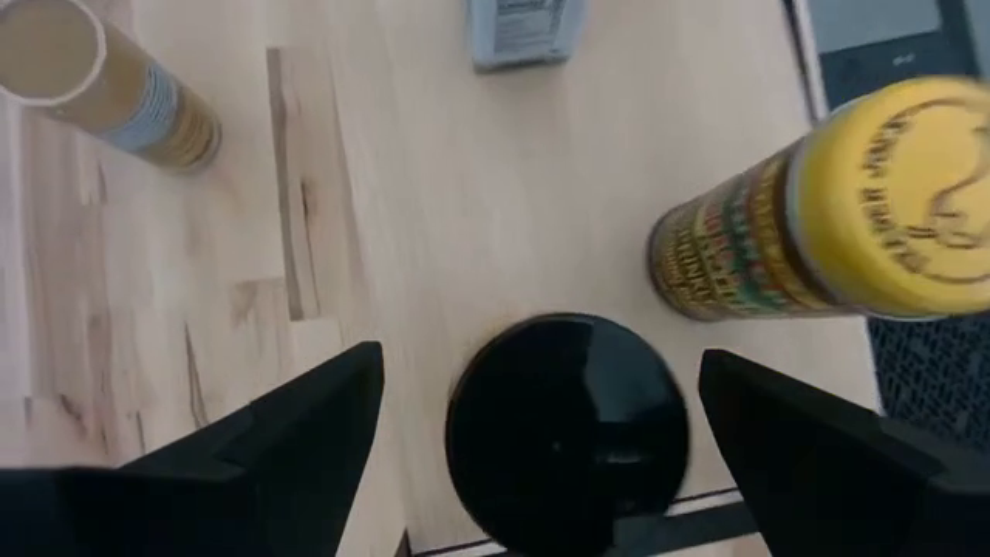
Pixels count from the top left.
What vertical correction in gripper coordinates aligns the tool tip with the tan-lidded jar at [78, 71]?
up by 67 mm
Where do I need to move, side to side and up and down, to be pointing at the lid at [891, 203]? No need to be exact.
right by 67 mm and up by 36 mm
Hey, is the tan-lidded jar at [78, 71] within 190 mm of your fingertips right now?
no
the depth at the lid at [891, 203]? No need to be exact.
98 mm
